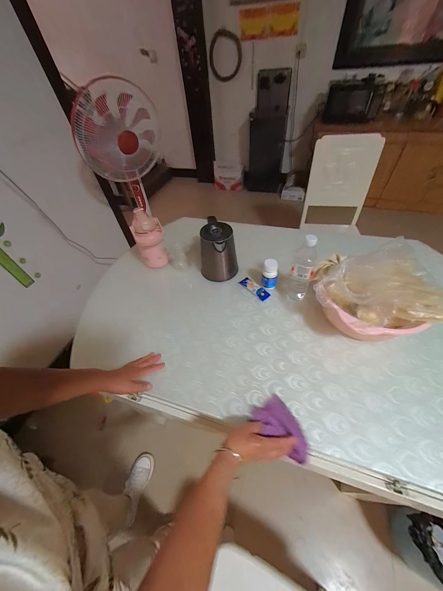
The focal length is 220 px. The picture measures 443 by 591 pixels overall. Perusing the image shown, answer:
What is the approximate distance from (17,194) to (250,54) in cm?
184.7

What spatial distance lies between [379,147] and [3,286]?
2110mm

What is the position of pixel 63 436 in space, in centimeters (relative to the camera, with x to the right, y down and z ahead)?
(-82.4, 73.7, 112.5)

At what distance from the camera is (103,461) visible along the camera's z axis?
1.12m

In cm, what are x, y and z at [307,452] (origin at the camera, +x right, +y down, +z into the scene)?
(18.4, 33.8, 46.3)

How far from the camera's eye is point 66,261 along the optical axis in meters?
1.28

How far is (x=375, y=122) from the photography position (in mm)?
2008

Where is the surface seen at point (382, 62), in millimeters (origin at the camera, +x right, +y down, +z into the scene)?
(1204, -1741, 1609)

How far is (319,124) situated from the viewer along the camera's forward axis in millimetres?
2157

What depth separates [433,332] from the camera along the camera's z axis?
1.984 feet

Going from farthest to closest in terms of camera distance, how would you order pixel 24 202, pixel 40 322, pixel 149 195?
1. pixel 149 195
2. pixel 40 322
3. pixel 24 202

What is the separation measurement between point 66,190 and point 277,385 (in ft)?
5.05

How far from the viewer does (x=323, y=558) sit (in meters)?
0.80

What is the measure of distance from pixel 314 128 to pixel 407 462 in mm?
2796

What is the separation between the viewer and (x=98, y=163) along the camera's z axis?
1.15m

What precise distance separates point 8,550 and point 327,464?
60.4cm

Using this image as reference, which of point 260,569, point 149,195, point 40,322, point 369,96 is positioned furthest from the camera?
point 149,195

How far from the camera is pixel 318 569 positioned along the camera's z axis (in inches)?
31.12

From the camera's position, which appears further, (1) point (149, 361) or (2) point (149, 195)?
(2) point (149, 195)

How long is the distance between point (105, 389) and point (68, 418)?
3.203 ft

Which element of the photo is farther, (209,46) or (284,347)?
(209,46)

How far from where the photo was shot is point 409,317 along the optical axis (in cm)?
51.6

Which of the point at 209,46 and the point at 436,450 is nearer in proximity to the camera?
the point at 436,450
